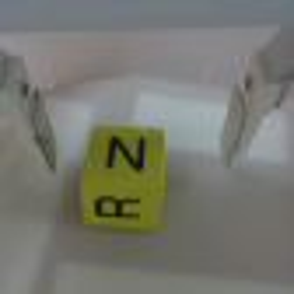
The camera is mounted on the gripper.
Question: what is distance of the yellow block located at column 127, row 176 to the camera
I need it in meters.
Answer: Close to 0.152 meters.

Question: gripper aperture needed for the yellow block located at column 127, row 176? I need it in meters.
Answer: Just about 0.033 meters.

